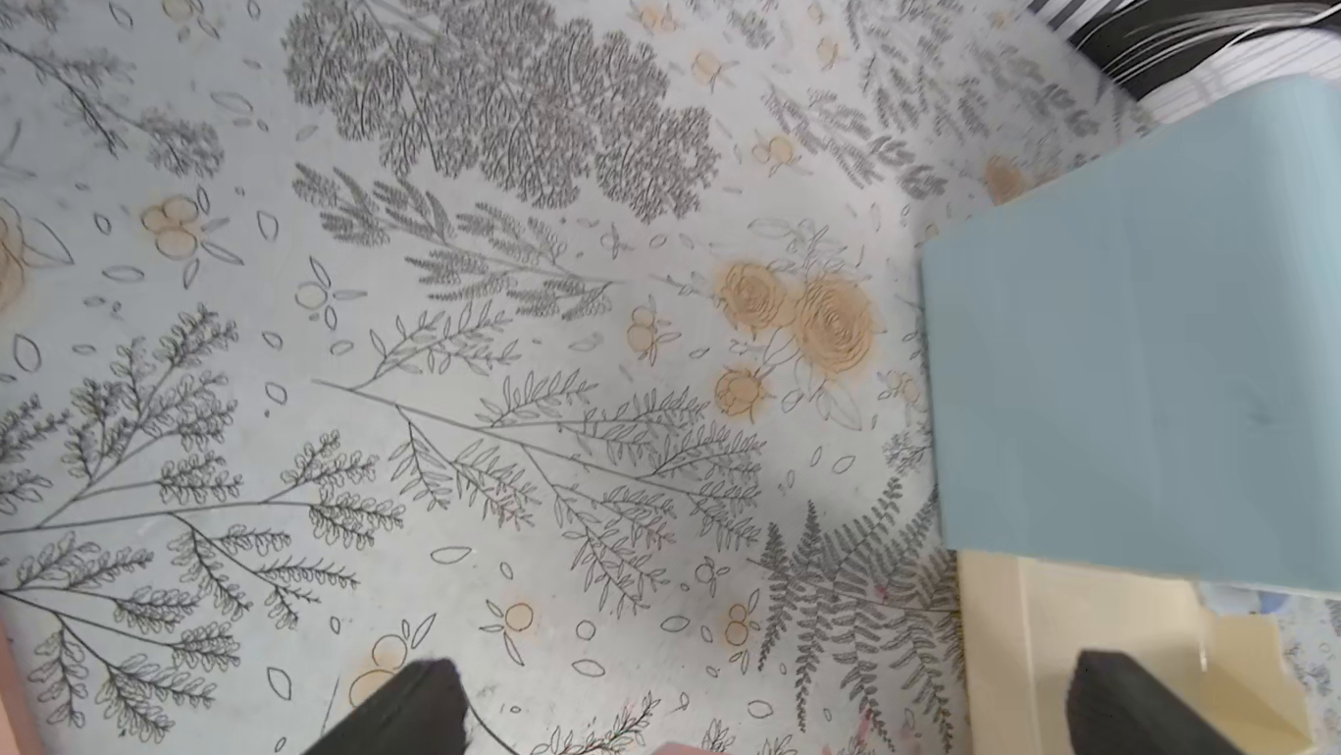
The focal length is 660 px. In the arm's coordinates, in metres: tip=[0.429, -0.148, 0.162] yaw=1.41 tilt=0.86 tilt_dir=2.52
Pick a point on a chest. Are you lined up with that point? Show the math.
Chest: at (1229, 368)
Spot straight below the gripper: (551, 585)
Gap right in the image ≈ 0.156 m
Gap up in the image ≈ 0.058 m
Image right, in the arm's axes = (cos(yaw), sin(yaw)) = (cos(1.41), sin(1.41)) = (0.160, 0.987)
Image up, in the arm's axes = (-sin(yaw), cos(yaw)) = (-0.987, 0.160)
Move = gap right * image right + gap up * image up = 0.156 * (0.160, 0.987) + 0.058 * (-0.987, 0.160) = (-0.032, 0.163) m
Goal = tip + move = (0.429, -0.148) + (-0.032, 0.163) = (0.397, 0.015) m
Distance to move = sqrt((-0.032)^2 + 0.163^2) = 0.166 m
Lined up (within 0.02 m)? 0.166 >= 0.02, so no
